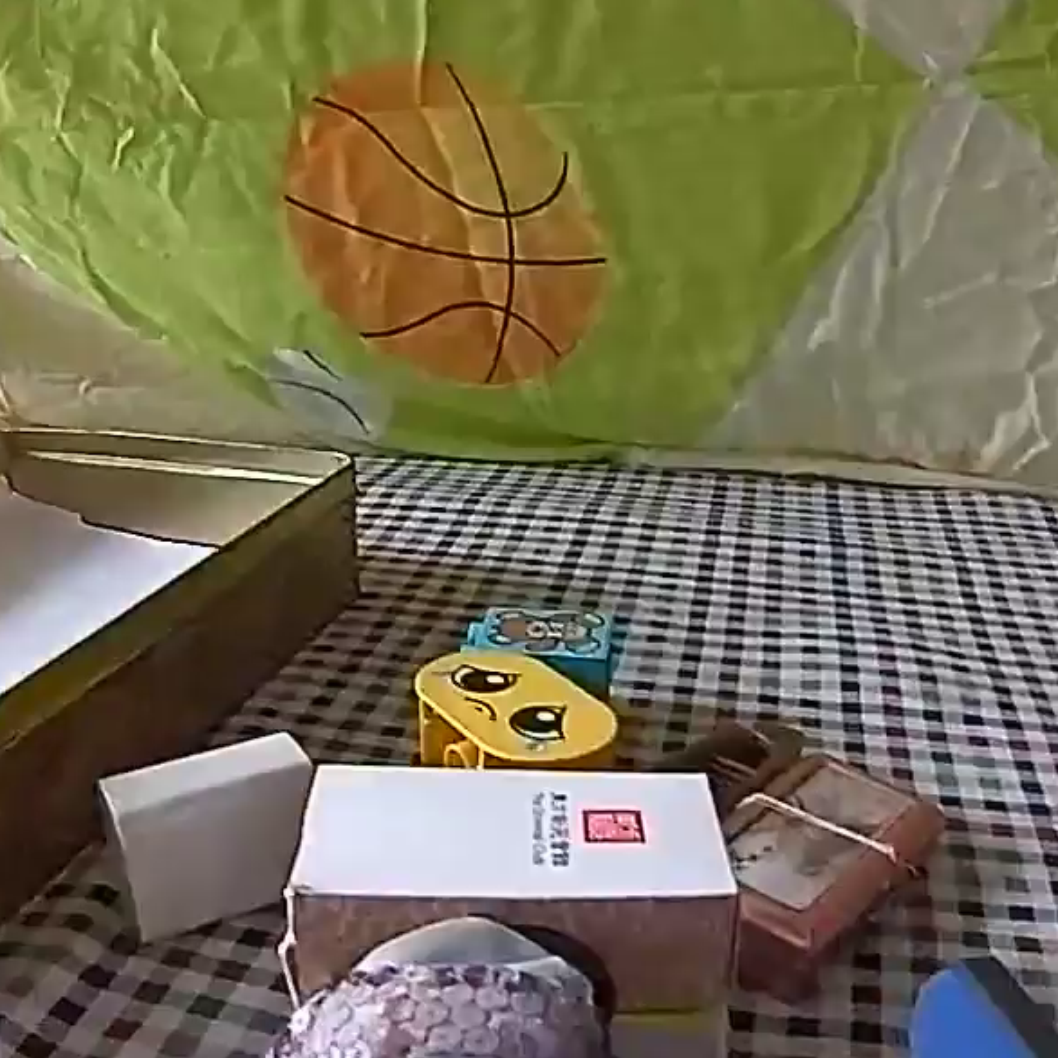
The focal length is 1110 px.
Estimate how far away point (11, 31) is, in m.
0.47
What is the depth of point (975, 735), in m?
0.32
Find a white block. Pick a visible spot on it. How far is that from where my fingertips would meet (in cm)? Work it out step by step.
Where the fingertips would meet: pixel (461, 949), depth ≈ 12.9 cm
White block: pixel (203, 831), depth ≈ 23.8 cm
Forward = object depth − fingertip depth = 23.8 − 12.9 = 10.9 cm
Right of the fingertips ≈ -5.6 cm
Down from the fingertips ≈ 0.5 cm
Distance = √(forward² + right² + down²) = √(10.9² + (-5.6)² + 0.5²) = 12.3 cm
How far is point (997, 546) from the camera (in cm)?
45.6
